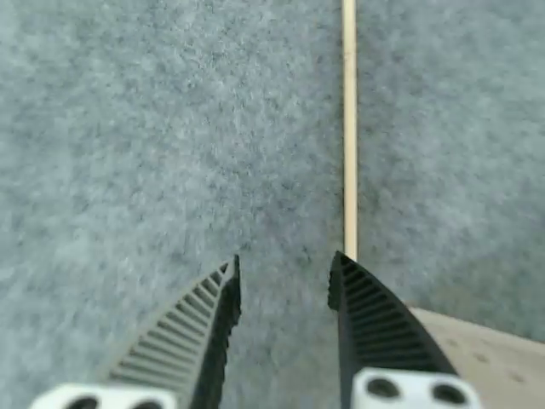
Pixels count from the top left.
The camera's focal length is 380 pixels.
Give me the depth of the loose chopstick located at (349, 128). 0.191 meters
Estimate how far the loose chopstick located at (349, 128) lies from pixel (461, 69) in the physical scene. 0.075 meters
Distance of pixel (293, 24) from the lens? 0.183 meters
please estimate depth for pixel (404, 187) 0.199 meters
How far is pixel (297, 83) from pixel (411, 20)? 0.073 meters
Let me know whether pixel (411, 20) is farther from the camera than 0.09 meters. yes
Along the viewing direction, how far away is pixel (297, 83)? 0.183 meters
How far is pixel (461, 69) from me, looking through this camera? 0.208 meters
